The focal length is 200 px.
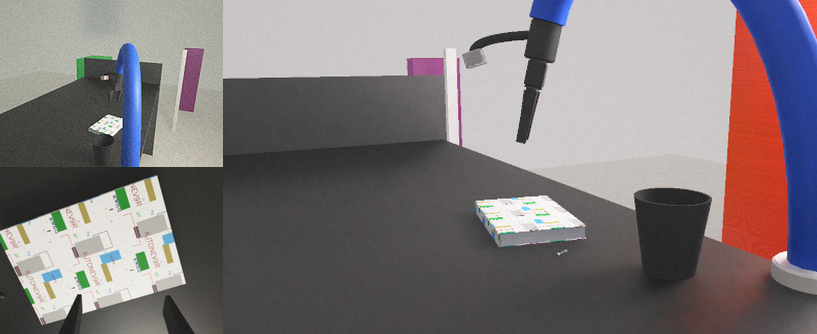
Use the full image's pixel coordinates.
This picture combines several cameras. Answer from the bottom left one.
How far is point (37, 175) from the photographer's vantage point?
232 mm

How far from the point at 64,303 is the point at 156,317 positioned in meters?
0.125

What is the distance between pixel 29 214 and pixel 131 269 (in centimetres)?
13.9

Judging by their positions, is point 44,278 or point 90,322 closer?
point 44,278

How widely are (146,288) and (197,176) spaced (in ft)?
0.461

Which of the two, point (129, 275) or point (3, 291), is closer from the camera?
point (129, 275)

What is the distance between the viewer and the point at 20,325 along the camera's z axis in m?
0.289

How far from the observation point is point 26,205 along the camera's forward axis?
242 millimetres

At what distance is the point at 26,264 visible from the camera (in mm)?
241

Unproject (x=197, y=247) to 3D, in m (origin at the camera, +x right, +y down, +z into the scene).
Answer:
(0.105, -0.003, 0.250)

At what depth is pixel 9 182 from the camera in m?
0.235

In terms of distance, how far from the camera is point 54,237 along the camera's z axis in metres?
0.231

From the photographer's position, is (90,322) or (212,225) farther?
(90,322)

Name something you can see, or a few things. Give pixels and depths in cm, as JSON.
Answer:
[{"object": "book", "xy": [96, 251], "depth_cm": 23.5}]

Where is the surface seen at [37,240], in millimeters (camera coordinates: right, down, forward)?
(-85, -11, 233)

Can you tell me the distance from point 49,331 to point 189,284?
20.4cm

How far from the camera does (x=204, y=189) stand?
23.1 cm

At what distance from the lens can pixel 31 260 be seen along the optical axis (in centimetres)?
24.0
